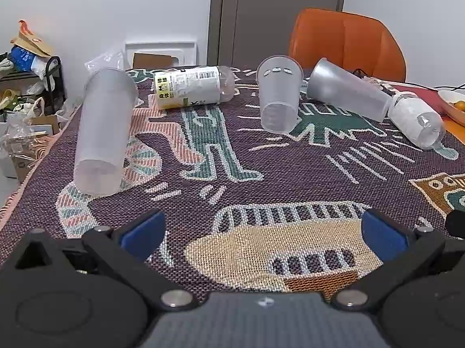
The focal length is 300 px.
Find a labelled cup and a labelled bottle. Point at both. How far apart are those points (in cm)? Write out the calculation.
Labelled cup: pixel (280, 75), depth ≈ 48.6 cm
Labelled bottle: pixel (211, 84), depth ≈ 47.0 cm
Gap in the image plane ≈ 11.3 cm
Depth gap = 48.6 − 47.0 = 1.6 cm
Total distance = √(gap in the image plane² + depth gap²) = √(11.3² + 1.6²) = 11.4 cm
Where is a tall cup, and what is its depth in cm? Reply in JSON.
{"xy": [110, 90], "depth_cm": 36.2}
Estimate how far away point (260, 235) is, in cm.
27.5
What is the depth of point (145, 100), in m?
0.507
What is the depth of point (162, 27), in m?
1.704
